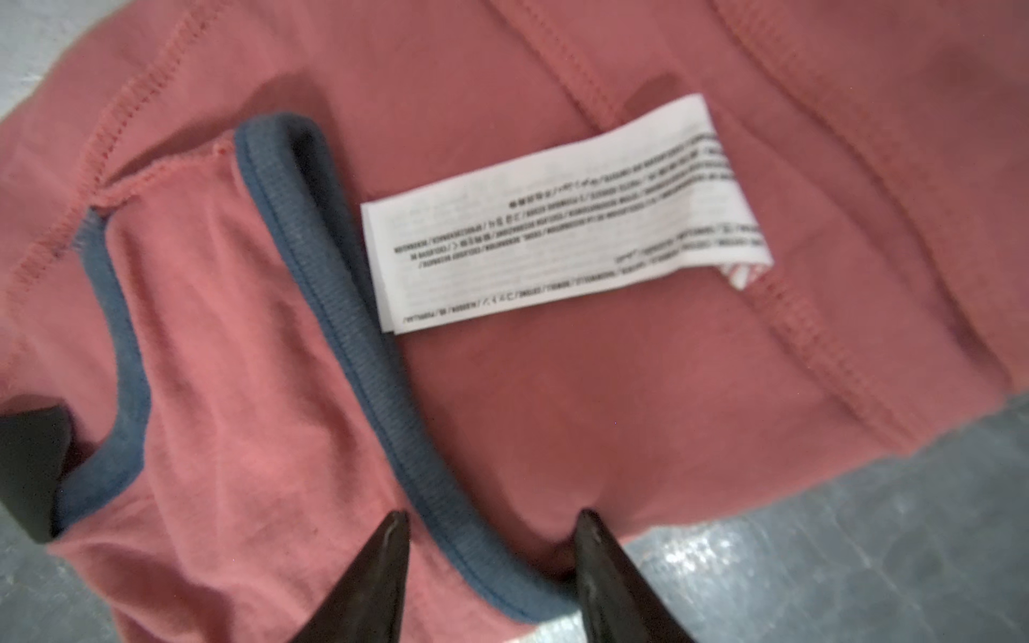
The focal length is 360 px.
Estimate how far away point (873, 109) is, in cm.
7.2
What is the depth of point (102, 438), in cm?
12.1
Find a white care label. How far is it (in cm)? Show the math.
Location: (602, 212)
Edge pixels: (377, 304), (737, 184)
Span in the image = √((737 - 377)² + (304 - 184)²) = 379 px
True span ≈ 8.4 cm
Depth = focal length · true span / span in the image = 360 · 8.4 / 379 = 8.0 cm
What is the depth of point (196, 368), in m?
0.104
